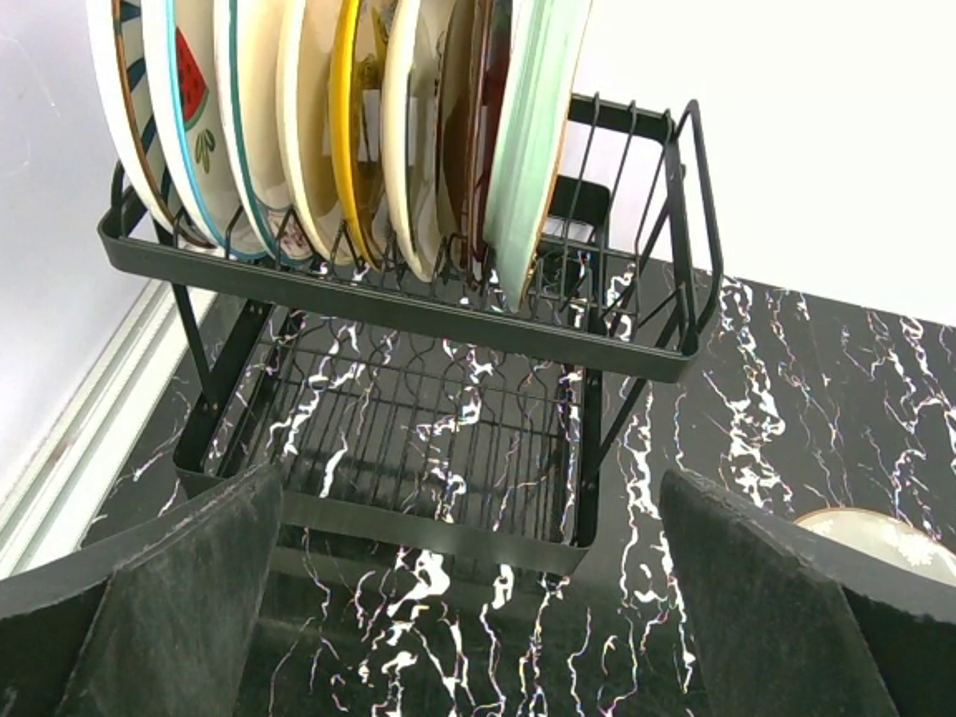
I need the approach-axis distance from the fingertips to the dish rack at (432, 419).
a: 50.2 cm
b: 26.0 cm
b: 26.0 cm
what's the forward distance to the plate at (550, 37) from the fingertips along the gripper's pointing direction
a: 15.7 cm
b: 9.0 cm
a: 15.7 cm
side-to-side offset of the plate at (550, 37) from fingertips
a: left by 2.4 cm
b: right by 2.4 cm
b: right by 2.4 cm
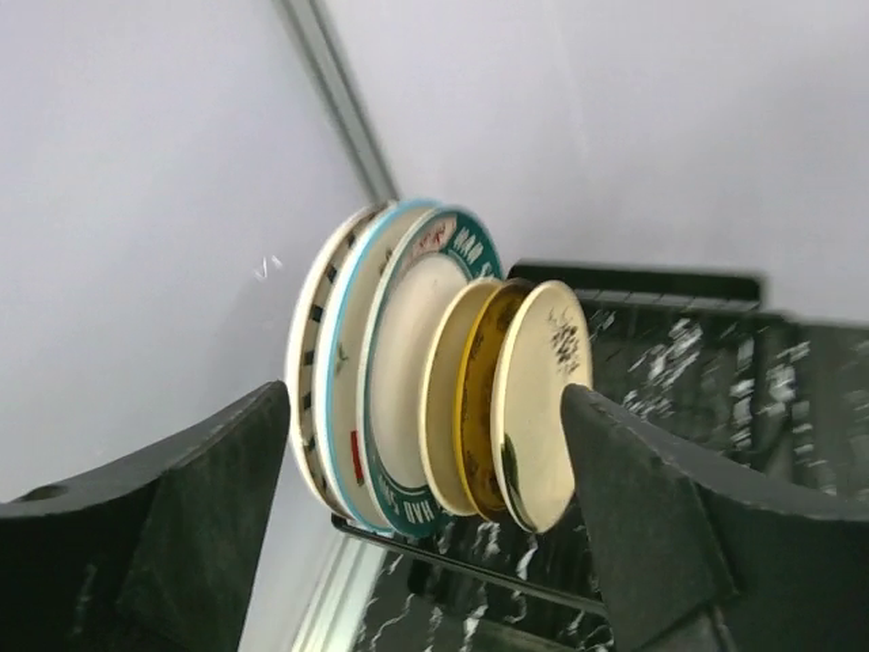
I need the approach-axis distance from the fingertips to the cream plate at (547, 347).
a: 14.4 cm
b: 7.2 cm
a: 14.4 cm
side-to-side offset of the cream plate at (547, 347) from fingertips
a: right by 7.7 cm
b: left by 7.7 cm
a: right by 7.7 cm
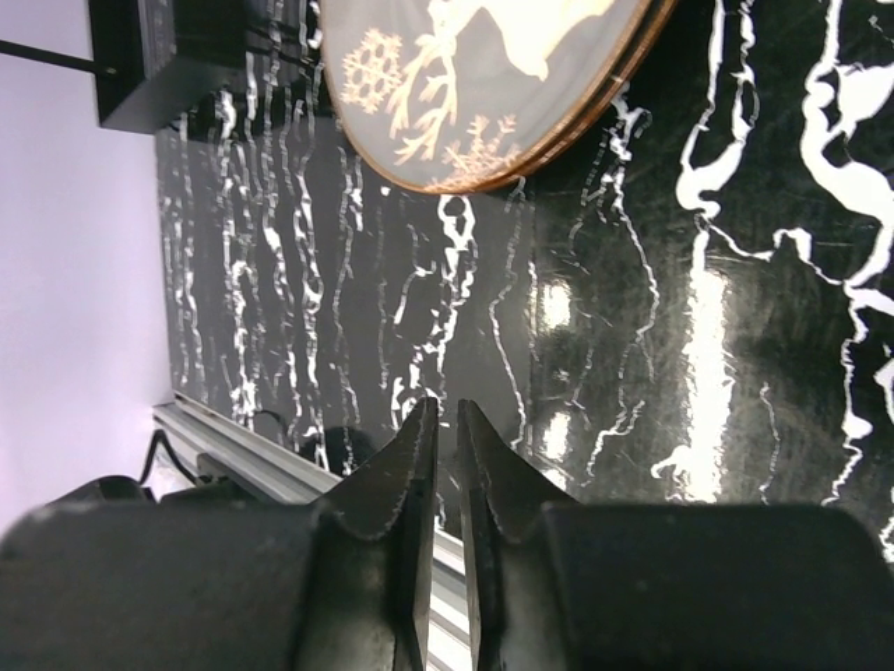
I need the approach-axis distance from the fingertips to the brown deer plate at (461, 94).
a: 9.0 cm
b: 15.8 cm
b: 15.8 cm
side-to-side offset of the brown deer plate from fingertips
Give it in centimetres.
right by 0.6 cm
